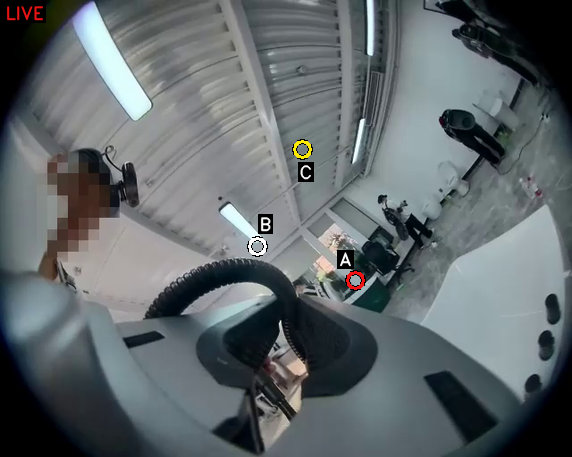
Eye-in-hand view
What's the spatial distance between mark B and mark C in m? It's about 2.36 meters.
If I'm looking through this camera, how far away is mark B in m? Roughly 3.25 meters.
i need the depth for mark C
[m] 2.16 meters from the camera.
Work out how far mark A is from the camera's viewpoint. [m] 2.99 meters from the camera.
